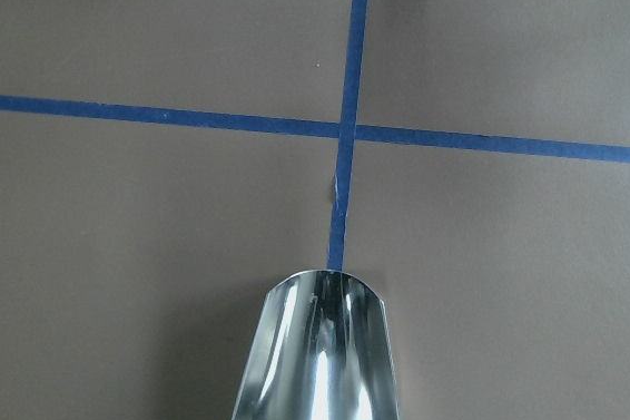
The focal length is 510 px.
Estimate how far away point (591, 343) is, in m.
0.325
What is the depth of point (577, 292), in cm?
32.6
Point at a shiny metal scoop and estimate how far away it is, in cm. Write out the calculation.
Position in the image: (317, 390)
Edge pixels: (248, 360), (391, 360)
Size in the image = 391 - 248 = 143 px
True size ≈ 8.5 cm
Depth = focal length · true size / size in the image = 510 · 8.5 / 143 = 30.3 cm
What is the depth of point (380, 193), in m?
0.331
